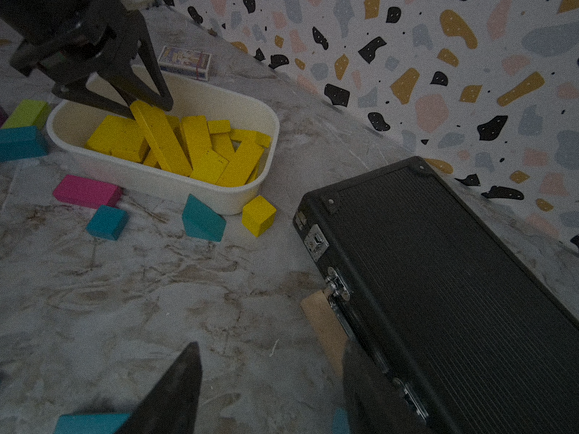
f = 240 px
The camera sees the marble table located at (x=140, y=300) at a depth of 23.2 cm.
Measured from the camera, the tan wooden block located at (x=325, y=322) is 25.3 cm away.
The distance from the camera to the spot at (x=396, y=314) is 22.5 cm.
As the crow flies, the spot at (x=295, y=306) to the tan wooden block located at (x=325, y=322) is 3.5 cm.
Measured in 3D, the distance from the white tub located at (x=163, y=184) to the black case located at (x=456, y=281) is 32.1 cm.
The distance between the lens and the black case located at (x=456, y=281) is 26.1 cm.
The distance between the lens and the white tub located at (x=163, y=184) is 25.5 cm.
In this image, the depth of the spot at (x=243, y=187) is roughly 25.3 cm.
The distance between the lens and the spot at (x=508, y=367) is 22.6 cm.
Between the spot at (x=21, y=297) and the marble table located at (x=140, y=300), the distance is 10.4 cm.
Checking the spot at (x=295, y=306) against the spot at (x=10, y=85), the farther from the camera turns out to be the spot at (x=10, y=85).
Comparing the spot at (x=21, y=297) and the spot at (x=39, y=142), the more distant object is the spot at (x=39, y=142).
